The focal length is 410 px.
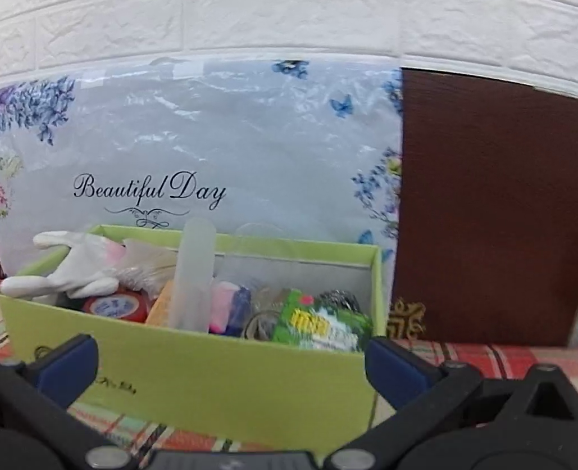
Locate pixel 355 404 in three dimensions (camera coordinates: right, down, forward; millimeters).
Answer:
(40, 97, 225)

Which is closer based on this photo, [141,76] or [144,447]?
[144,447]

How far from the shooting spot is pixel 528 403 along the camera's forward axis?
0.235 feet

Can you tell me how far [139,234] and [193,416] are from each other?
0.204 meters

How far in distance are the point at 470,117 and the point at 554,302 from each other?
19.6 centimetres

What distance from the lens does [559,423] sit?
0.060 meters

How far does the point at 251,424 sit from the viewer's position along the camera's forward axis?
24.5 cm

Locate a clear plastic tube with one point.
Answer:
[194,274]

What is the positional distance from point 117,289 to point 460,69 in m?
0.340

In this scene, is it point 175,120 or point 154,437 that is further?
point 175,120

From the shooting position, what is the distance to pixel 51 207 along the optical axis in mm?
415

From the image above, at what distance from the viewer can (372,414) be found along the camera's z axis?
22.9 centimetres

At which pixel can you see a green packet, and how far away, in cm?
(322,326), 25.9 cm

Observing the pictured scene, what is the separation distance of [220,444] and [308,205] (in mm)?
209

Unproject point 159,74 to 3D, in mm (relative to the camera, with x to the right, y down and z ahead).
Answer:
(-117, -150, 355)

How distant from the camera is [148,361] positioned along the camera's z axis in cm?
24.1

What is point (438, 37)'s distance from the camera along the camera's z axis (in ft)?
1.062

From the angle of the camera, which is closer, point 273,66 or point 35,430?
point 35,430

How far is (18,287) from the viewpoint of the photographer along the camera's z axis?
0.247 meters
